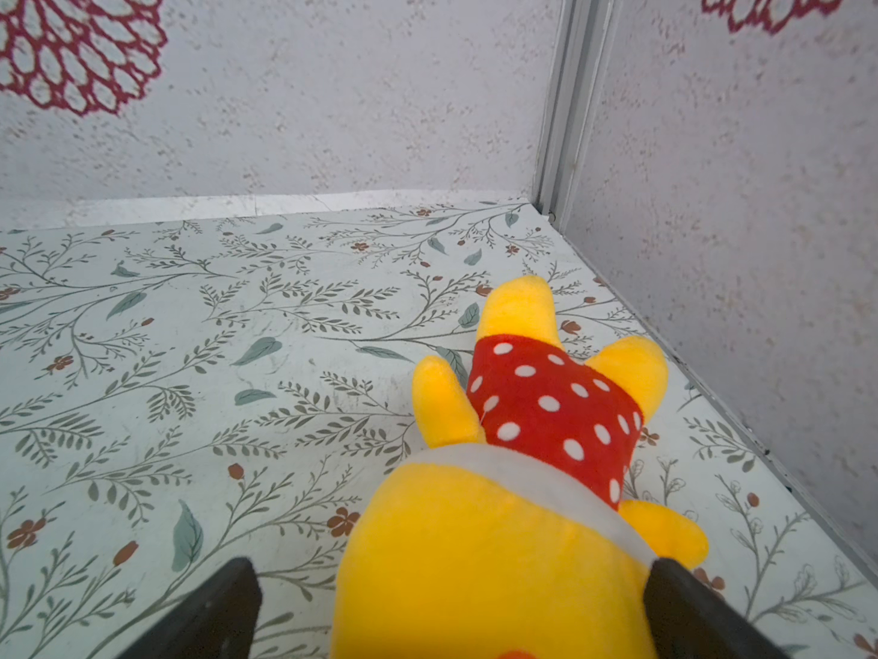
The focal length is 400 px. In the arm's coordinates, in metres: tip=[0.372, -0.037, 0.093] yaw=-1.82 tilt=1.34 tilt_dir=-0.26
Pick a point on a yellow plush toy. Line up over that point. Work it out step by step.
Yellow plush toy: at (506, 501)
Going straight down, the gripper lands at: (456, 584)
Error right in the picture ≈ 0.014 m
Error up in the picture ≈ 0.019 m
Picture right, in the arm's axes = (cos(yaw), sin(yaw)) = (cos(-1.82), sin(-1.82)) = (-0.247, -0.969)
Picture up, in the arm's axes = (-sin(yaw), cos(yaw)) = (0.969, -0.247)
Move = error right · picture right + error up · picture up = 0.014 · (-0.247, -0.969) + 0.019 · (0.969, -0.247) = (0.015, -0.018) m
New position = tip + move = (0.372, -0.037) + (0.015, -0.018) = (0.387, -0.055) m
Distance to move = √(0.015² + (-0.018)²) = 0.023 m
Lined up to begin with (within 0.02 m)? 0.023 ≥ 0.02, so no
